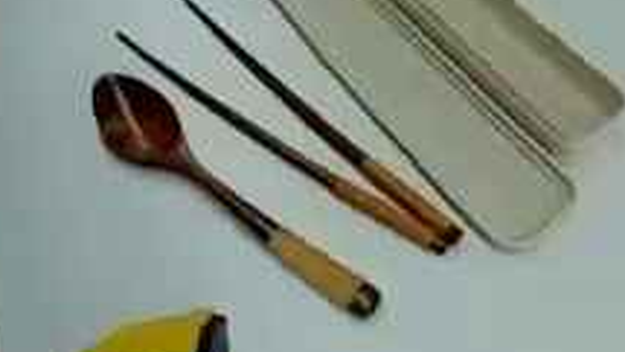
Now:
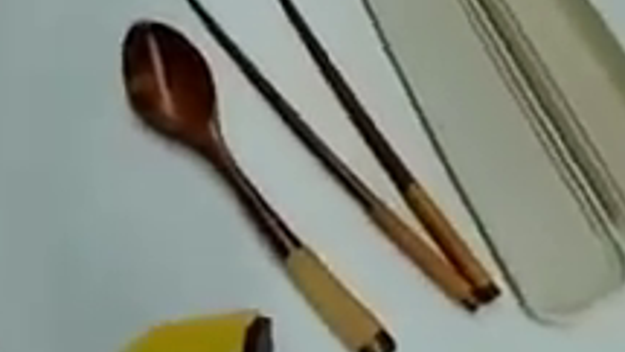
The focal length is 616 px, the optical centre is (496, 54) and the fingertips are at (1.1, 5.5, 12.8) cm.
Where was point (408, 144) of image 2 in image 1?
[354, 127]
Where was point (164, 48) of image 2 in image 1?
[128, 94]
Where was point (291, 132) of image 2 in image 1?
[250, 138]
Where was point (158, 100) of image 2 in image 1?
[131, 137]
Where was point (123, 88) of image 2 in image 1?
[99, 135]
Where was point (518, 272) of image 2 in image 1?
[475, 212]
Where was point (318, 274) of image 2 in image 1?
[298, 249]
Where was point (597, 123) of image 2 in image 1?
[518, 77]
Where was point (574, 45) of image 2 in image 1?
[486, 20]
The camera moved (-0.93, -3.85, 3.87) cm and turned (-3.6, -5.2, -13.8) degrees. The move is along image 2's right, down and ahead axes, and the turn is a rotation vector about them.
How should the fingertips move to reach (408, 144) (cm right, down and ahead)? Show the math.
Same point in image 1: (354, 127)
Lens distortion: small
Without the rotation = (354, 127) rotated by (3.6, 5.2, 13.8) degrees = (403, 59)
Disparity in y = 59 - 144 = -85 px
Pixels from centre = 59 - 54 = 5 px
Depth = (focal length × move down - pixels from centre × move ahead) / disparity = (616 × (-3.85) - 5 × 3.87) / (-85) = (-2371.6 - 19.35) / (-85) = -2390.95 / (-85) = 28.1 cm
Right of the camera = (x - centre x) × depth / focal length = (408 - 496) × 28.1 / 616 = -4.0 cm
Down from the camera = (y - centre y) × depth / focal length = (144 - 54) × 28.1 / 616 = 4.1 cm
From the fingertips = (right, down, depth) - fingertips = (-4.0, 4.1, 28.1) - (1.1, 5.5, 12.8) = (-5.1, -1.4, 15.3) cm
Between the fingers? no
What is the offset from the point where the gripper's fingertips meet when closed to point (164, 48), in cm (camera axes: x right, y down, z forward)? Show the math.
Same point in image 1: (128, 94)
Lens distortion: too large to triangulate
Depth by eye ≈ 25.2 cm
Right of the camera ≈ -15.2 cm
Down from the camera ≈ -0.3 cm
From the fingertips = (right, down, depth) - fingertips = (-15.2, -0.3, 25.2) - (1.1, 5.5, 12.8) = (-16.3, -5.8, 12.4) cm
Between the fingers? no
